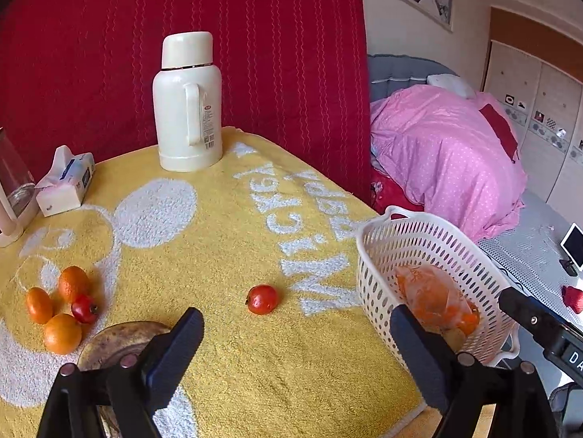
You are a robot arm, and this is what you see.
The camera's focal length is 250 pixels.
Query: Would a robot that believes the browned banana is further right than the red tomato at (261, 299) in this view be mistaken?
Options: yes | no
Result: yes
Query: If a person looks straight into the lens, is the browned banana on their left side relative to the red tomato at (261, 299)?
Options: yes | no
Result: no
